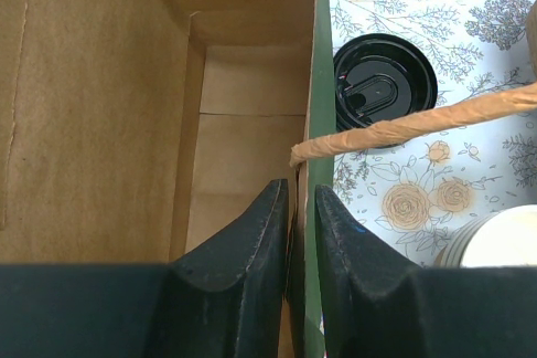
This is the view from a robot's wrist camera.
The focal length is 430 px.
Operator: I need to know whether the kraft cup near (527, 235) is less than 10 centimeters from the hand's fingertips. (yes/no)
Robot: No
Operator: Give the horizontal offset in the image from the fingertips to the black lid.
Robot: Right: 6.8 centimeters
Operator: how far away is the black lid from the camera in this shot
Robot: 36.1 centimeters
